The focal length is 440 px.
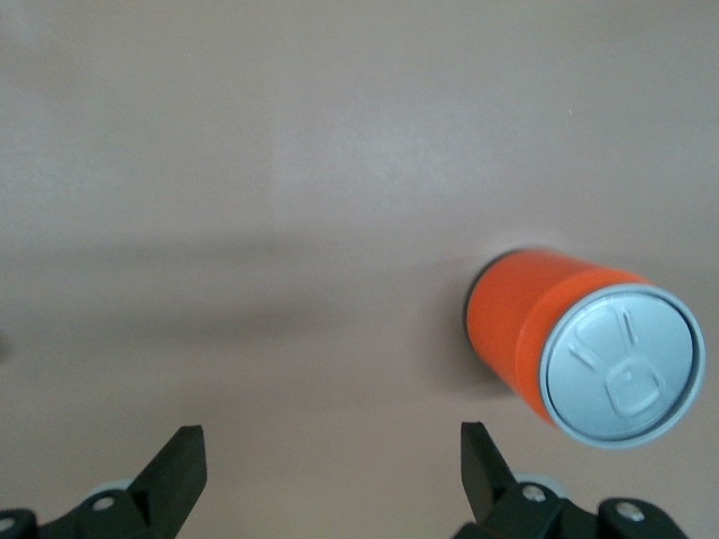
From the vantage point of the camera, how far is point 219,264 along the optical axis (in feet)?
1.877

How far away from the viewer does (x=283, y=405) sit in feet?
2.011

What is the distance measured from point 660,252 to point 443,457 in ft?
1.413

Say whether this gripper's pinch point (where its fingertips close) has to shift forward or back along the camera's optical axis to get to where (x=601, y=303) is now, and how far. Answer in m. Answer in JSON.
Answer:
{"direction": "forward", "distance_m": 0.236}

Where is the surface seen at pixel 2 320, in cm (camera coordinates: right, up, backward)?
(-47.1, -6.5, -56.5)

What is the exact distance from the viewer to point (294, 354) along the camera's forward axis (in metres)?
0.601

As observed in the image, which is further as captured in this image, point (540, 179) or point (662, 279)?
point (662, 279)

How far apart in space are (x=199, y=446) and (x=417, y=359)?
48.9cm

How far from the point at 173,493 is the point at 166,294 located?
0.492m

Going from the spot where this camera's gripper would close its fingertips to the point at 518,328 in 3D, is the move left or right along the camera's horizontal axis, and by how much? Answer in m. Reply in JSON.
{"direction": "right", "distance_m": 0.172}

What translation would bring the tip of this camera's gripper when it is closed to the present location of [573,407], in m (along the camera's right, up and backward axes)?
(0.214, -0.071, -0.253)

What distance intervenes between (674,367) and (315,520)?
52.1 centimetres

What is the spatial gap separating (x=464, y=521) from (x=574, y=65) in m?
0.674

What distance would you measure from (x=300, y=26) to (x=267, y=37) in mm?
42

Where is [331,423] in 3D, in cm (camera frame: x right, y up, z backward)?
(-4.3, -21.9, -62.3)

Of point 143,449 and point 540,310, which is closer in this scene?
point 540,310

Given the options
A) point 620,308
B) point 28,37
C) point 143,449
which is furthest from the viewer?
point 143,449

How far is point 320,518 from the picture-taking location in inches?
25.50

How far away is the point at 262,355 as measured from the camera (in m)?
0.598

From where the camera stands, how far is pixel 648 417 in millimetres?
428

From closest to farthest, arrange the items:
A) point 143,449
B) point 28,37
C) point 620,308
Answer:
1. point 620,308
2. point 28,37
3. point 143,449

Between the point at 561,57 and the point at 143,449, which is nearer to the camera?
the point at 561,57

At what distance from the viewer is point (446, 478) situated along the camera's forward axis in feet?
2.137

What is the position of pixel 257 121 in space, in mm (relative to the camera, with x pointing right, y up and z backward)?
(-131, 188, -545)

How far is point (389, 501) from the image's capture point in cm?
65.1

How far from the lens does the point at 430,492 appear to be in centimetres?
65.3

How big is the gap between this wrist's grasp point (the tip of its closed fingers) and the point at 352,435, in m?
0.497
